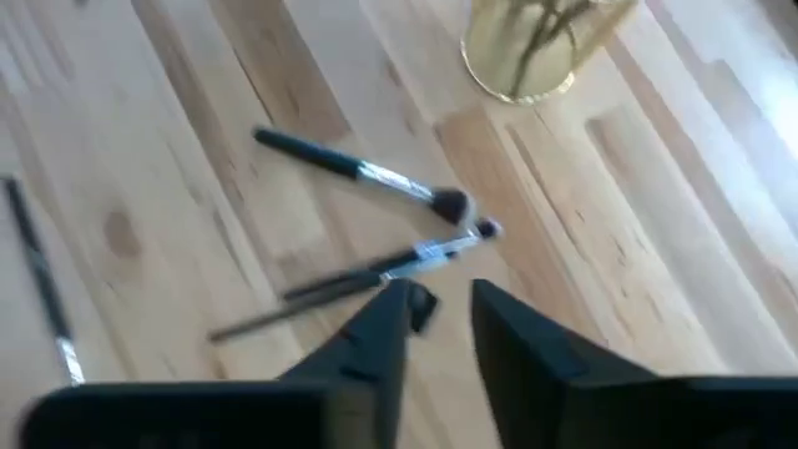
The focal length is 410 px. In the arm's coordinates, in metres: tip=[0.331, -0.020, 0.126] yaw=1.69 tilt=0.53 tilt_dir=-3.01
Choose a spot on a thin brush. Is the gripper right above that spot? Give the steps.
Thin brush: pixel (38, 261)
Going straight down, the gripper lands at: (426, 294)
Error right in the image ≈ -0.227 m
Error up in the image ≈ 0.017 m
Image right, in the arm's axes = (cos(yaw), sin(yaw)) = (cos(1.69), sin(1.69)) = (-0.119, 0.993)
Image up, in the arm's axes = (-sin(yaw), cos(yaw)) = (-0.993, -0.119)
Move = error right · image right + error up · image up = -0.227 · (-0.119, 0.993) + 0.017 · (-0.993, -0.119) = (0.010, -0.227) m
Goal = tip + move = (0.331, -0.020) + (0.010, -0.227) = (0.341, -0.247) m
Length of the move = √(0.010² + (-0.227)²) = 0.227 m
Lined up (within 0.02 m)? 0.227 ≥ 0.02, so no
